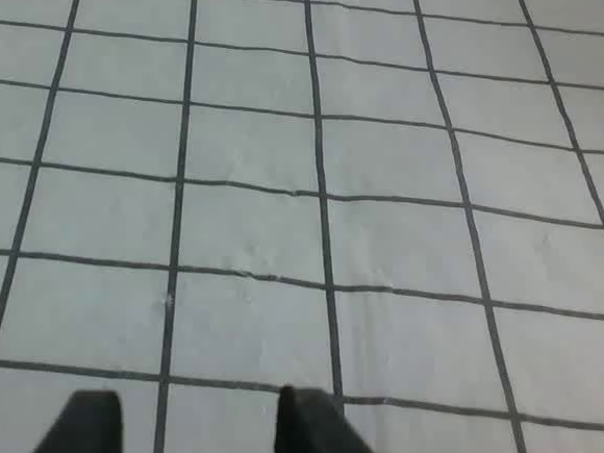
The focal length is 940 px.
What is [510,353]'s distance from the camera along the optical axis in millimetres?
282

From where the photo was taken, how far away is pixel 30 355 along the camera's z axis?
24.5 cm

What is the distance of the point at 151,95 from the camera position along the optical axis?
335 mm

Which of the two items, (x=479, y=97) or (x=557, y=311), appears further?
(x=479, y=97)

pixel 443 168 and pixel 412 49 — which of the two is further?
pixel 412 49

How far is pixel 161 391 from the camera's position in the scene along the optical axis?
247mm

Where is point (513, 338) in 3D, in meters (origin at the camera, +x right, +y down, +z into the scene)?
(0.061, 0.033, 0.286)

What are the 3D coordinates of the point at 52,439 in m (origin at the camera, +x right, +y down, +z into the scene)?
(-0.026, 0.022, 0.096)

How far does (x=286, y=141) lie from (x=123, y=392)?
12.2cm

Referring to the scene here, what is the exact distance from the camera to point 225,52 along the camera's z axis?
362 millimetres

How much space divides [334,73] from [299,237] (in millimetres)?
93

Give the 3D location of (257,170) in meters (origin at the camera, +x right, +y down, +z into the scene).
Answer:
(-0.015, -0.019, 0.317)

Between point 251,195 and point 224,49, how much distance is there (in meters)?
0.08

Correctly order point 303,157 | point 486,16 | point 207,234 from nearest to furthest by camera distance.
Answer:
point 207,234, point 303,157, point 486,16

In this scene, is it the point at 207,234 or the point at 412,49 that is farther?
the point at 412,49

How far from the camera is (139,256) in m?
0.28

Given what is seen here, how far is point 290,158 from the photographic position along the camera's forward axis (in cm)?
32.5

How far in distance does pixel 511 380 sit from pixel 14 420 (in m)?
0.14

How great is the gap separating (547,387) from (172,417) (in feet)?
0.35

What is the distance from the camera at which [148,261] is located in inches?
10.93

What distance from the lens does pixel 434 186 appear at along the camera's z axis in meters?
0.33

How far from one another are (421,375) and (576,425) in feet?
0.14

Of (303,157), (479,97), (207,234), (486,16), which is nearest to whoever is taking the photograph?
(207,234)
